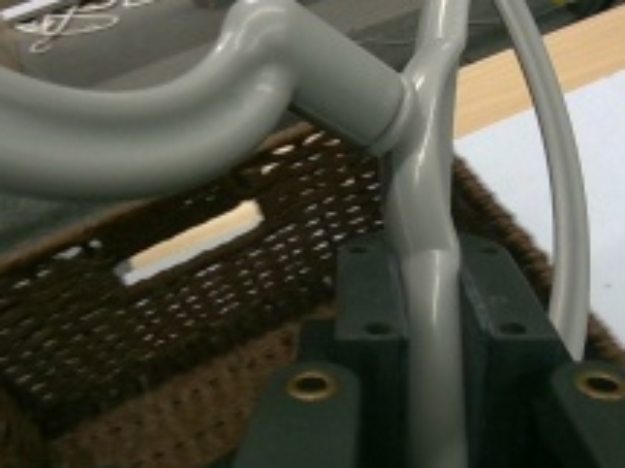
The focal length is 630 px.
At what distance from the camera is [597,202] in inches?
16.01

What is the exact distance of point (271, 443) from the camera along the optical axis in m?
0.062

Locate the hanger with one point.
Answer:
(434,286)

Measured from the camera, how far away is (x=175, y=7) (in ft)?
6.520

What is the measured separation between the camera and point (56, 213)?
1.473 meters

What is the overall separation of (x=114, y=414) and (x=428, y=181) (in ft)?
1.071

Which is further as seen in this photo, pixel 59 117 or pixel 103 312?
pixel 103 312

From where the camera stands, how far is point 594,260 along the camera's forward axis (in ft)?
1.239

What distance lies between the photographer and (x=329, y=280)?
15.81 inches

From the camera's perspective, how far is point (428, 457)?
0.082m

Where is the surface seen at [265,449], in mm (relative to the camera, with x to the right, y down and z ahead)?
(-4, 21, 61)

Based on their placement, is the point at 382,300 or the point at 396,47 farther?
the point at 396,47

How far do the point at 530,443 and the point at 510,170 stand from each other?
0.387m

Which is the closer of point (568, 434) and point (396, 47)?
point (568, 434)

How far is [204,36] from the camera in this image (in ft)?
6.095

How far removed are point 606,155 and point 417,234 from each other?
392 millimetres

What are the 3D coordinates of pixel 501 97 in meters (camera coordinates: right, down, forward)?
(0.157, -0.113, 0.510)

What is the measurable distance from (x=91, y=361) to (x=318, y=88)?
0.324 metres
